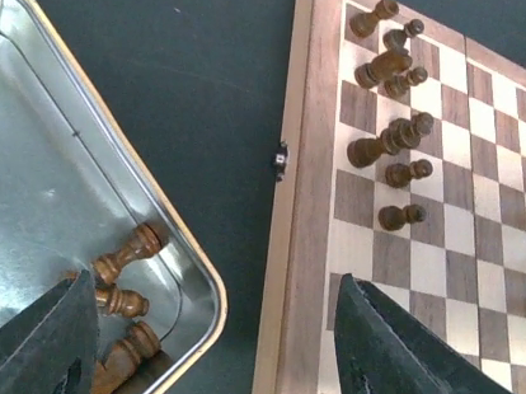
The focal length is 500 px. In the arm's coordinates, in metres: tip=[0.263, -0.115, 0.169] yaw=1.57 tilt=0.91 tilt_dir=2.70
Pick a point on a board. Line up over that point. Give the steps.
Board: pixel (460, 270)
Where the gripper would land: (57, 310)
Error right in the image ≈ 0.246 m
Error up in the image ≈ 0.026 m
Image right, in the arm's axes = (cos(yaw), sin(yaw)) = (cos(1.57), sin(1.57)) = (0.001, 1.000)
Image up, in the arm's axes = (-sin(yaw), cos(yaw)) = (-1.000, 0.001)
Move = error right × image right + error up × image up = 0.246 × (0.001, 1.000) + 0.026 × (-1.000, 0.001) = (-0.026, 0.246) m
Goal = tip + move = (0.263, -0.115) + (-0.026, 0.246) = (0.237, 0.131) m
Distance to move = √((-0.026)² + 0.246²) = 0.247 m
Lined up to begin with (within 0.02 m)? 0.247 ≥ 0.02, so no
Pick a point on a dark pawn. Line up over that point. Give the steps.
Dark pawn: pixel (393, 216)
Where the gripper would land: (57, 310)
Error right in the image ≈ 0.183 m
Error up in the image ≈ 0.054 m
Image right, in the arm's axes = (cos(yaw), sin(yaw)) = (cos(1.57), sin(1.57)) = (0.001, 1.000)
Image up, in the arm's axes = (-sin(yaw), cos(yaw)) = (-1.000, 0.001)
Move = error right × image right + error up × image up = 0.183 × (0.001, 1.000) + 0.054 × (-1.000, 0.001) = (-0.054, 0.183) m
Goal = tip + move = (0.263, -0.115) + (-0.054, 0.183) = (0.209, 0.068) m
Distance to move = √((-0.054)² + 0.183²) = 0.191 m
Lined up to begin with (within 0.02 m)? 0.191 ≥ 0.02, so no
